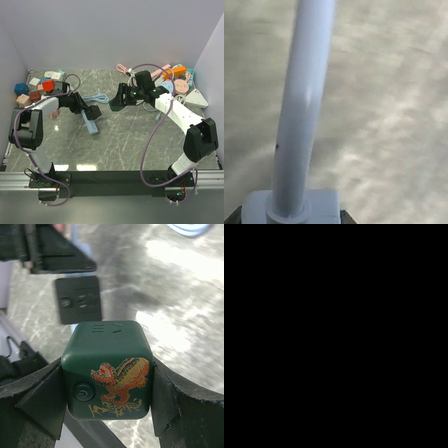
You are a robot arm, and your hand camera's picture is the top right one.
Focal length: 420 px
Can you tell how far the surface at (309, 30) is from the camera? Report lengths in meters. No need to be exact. 0.09 m
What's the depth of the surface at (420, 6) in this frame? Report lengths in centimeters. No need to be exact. 27 cm
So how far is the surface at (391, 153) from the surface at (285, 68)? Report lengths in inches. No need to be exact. 6 in
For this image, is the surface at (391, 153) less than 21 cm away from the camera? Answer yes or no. no
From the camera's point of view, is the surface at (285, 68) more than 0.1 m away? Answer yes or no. yes
